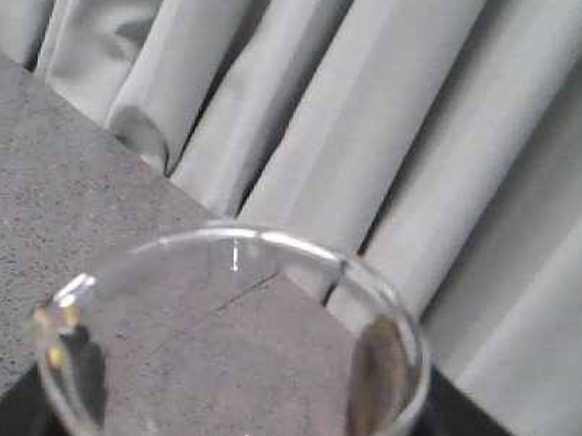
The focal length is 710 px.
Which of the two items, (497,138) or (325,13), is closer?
(497,138)

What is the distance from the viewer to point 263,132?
63.4 cm

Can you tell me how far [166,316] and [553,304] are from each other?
474 mm

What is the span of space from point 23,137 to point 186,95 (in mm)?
157

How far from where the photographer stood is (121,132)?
2.352 ft

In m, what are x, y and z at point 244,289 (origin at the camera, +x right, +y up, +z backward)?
(-0.008, -0.012, -0.116)

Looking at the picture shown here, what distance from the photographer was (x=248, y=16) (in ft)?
2.17

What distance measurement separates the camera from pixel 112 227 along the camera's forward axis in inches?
23.23

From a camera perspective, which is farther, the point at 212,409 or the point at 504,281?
the point at 504,281

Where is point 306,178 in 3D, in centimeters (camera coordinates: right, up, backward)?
(1.4, 3.4, -61.1)

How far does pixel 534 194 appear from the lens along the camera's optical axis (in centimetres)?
55.7

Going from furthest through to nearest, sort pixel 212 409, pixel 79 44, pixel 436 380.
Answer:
pixel 79 44
pixel 212 409
pixel 436 380

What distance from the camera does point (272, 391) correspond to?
125 mm

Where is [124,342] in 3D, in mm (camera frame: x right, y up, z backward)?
(-27, -20, -112)

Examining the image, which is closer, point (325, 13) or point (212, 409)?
point (212, 409)

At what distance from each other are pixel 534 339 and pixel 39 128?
47.4cm

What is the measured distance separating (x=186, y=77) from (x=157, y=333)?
0.56 metres

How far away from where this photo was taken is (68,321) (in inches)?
3.99

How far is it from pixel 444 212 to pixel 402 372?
477 millimetres

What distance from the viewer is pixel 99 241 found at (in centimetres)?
56.4

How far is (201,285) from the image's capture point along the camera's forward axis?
115 mm

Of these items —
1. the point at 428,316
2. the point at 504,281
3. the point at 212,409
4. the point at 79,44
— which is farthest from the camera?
the point at 79,44

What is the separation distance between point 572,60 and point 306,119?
20.7 centimetres
